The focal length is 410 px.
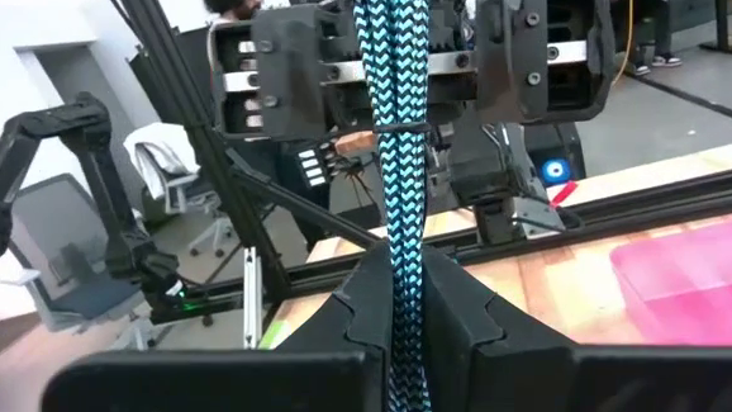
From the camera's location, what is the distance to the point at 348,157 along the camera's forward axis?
5.465 ft

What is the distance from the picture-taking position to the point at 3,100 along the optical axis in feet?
11.365

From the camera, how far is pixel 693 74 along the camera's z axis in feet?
10.866

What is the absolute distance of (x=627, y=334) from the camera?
0.393 m

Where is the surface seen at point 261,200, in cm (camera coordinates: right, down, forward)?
(-15.8, -0.8, 62.5)

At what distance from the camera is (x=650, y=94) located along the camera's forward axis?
128.08 inches

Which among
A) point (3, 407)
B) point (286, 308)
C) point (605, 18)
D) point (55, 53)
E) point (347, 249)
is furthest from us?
point (55, 53)

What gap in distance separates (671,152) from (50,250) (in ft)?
11.470

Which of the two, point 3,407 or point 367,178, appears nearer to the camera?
point 367,178

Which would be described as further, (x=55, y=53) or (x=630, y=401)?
(x=55, y=53)

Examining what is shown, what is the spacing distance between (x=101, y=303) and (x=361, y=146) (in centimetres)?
161.2

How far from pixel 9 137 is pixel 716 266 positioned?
2.875 ft

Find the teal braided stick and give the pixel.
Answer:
(395,121)

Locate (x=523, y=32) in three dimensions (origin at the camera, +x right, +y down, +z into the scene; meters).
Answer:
(0.060, -0.067, 0.155)

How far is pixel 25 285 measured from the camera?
2069 millimetres

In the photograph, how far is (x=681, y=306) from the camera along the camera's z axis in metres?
0.397

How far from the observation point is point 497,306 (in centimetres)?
7.2

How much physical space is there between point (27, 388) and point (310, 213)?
290.5 cm
